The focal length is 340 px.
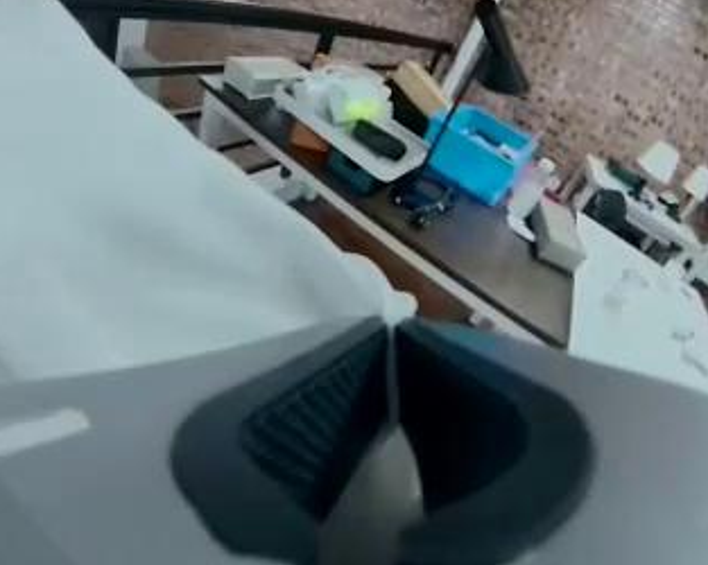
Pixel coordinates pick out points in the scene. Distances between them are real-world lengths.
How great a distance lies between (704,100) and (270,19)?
2807 millimetres

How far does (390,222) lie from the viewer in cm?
73.2

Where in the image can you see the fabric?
[93,204]

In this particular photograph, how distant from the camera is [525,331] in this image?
0.676 meters

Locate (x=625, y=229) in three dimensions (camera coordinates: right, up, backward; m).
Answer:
(1.557, 0.194, -1.636)

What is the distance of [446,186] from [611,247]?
0.639 m

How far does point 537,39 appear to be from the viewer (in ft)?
6.007

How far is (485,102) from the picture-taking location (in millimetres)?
2310

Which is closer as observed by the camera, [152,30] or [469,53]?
[469,53]

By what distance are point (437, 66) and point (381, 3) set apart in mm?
853

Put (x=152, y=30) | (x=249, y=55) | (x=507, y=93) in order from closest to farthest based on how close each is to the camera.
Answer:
(x=507, y=93), (x=249, y=55), (x=152, y=30)

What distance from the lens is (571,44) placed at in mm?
1721

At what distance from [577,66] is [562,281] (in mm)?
2109

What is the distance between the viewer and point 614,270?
88.5cm

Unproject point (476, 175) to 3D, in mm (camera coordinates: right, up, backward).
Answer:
(348, 291, -896)

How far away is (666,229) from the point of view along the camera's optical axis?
1.508 meters

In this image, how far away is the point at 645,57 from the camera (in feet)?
4.887

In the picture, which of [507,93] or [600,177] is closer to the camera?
[507,93]
